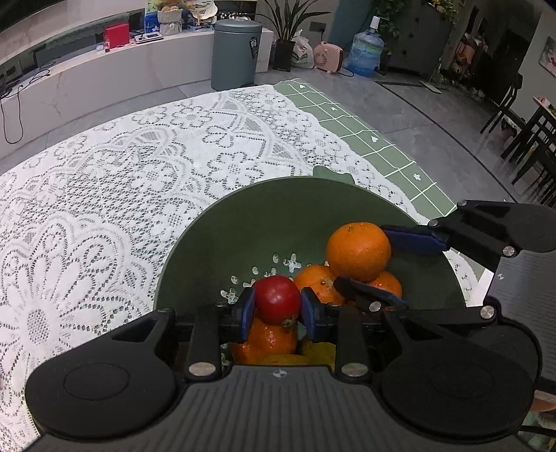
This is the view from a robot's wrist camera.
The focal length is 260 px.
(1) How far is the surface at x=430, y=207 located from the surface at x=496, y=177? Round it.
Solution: 1.82 m
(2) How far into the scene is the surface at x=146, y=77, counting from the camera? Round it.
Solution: 1.08 m
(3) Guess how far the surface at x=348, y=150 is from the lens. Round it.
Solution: 0.36 m
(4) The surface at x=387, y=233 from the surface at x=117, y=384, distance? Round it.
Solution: 0.18 m
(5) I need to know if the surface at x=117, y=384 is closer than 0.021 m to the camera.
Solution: nope
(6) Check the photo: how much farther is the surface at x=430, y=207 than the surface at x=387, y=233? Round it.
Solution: 0.15 m
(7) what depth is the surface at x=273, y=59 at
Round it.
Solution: 1.51 m
